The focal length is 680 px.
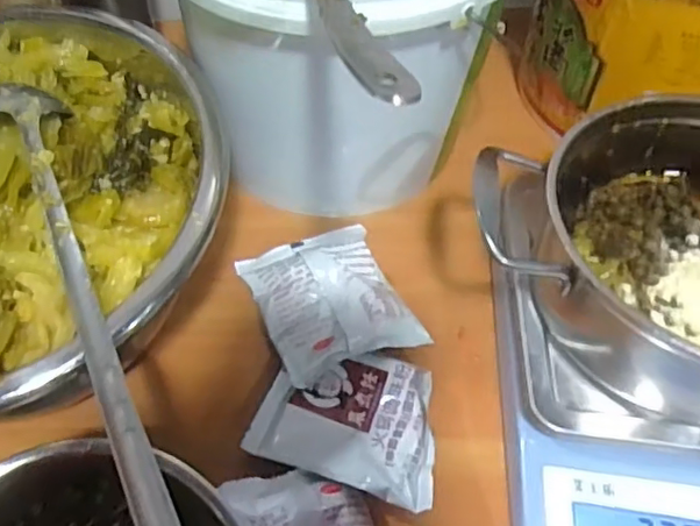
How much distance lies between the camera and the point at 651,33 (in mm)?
396

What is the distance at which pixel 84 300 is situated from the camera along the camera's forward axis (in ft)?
0.93

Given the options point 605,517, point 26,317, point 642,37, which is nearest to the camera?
point 26,317

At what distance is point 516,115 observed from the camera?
525mm

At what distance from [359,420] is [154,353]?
0.405 ft

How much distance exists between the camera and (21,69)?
38.8 centimetres

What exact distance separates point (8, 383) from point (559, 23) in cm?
38.6

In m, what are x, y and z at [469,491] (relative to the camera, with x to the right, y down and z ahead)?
(0.056, 0.112, 0.374)

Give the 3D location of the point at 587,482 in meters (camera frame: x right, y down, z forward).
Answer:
(0.107, 0.100, 0.359)

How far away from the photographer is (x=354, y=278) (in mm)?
405

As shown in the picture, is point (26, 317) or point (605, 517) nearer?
point (26, 317)

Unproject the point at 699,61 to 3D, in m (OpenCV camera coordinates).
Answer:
(0.186, -0.111, 0.395)

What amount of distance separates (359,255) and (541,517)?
159 millimetres

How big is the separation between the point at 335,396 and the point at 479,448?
7.8 cm

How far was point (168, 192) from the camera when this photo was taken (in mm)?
354

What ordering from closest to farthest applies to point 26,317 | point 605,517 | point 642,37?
point 26,317, point 605,517, point 642,37

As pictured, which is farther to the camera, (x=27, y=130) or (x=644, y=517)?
(x=644, y=517)

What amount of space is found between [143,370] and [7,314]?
0.387ft

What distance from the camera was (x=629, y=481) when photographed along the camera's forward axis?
36.2cm

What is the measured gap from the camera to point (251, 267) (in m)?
0.42

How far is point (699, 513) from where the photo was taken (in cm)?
35.8

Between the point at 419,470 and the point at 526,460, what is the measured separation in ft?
0.17
